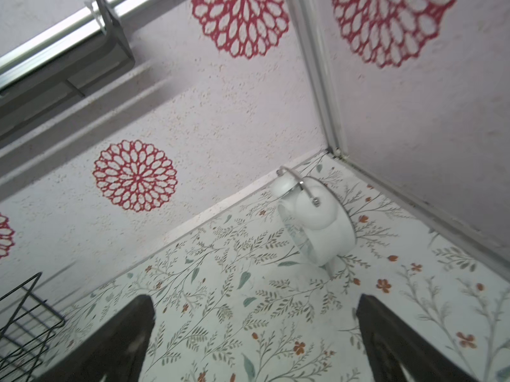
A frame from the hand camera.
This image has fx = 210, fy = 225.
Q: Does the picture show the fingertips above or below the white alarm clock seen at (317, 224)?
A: Below.
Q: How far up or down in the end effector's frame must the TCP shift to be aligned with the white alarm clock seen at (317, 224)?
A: Down 2.4in.
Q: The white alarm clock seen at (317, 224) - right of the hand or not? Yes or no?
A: Yes.
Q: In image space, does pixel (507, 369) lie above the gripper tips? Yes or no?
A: No.
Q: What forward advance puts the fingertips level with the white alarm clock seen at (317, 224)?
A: Roughly 5.4in.
